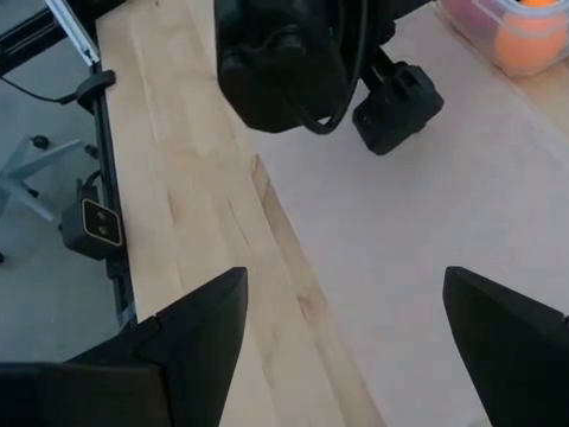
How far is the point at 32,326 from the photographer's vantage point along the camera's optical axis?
160.6 centimetres

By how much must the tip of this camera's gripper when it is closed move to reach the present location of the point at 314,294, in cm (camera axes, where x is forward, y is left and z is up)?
(20.8, -0.6, -4.8)

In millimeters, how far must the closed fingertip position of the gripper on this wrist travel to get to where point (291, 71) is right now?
115

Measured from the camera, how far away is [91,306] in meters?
1.537

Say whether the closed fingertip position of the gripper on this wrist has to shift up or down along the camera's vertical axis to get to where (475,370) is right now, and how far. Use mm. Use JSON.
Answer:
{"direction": "down", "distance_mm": 18}

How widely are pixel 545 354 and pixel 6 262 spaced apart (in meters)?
2.197

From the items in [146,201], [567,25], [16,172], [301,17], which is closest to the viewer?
[301,17]

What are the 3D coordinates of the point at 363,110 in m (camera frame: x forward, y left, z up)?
(0.263, -0.055, 0.071)

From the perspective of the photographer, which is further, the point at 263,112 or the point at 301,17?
the point at 263,112

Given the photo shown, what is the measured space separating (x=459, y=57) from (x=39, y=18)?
674 mm

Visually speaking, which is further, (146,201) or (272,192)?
(146,201)

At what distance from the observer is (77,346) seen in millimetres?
1484

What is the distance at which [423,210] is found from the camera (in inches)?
12.19

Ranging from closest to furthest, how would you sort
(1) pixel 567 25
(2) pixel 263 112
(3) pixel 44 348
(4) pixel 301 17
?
(4) pixel 301 17
(2) pixel 263 112
(1) pixel 567 25
(3) pixel 44 348

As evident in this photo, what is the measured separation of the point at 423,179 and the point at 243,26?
0.692 ft

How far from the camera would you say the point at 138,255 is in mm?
404

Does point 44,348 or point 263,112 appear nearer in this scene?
point 263,112

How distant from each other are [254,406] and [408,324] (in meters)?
0.134

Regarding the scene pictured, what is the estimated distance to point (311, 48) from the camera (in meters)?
0.173

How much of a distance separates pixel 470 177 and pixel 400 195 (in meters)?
0.059

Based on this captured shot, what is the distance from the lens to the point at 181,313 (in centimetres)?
7.6

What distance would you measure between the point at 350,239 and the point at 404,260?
49mm

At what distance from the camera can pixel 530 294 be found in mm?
256

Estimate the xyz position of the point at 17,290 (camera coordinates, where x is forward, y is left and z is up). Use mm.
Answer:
(1727, 1136, -327)

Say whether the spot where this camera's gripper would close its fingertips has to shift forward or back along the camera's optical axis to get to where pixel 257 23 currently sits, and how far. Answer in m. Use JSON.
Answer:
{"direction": "forward", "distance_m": 0.059}

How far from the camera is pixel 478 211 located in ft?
0.960

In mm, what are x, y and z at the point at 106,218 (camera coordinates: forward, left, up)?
(401, 178, -5)
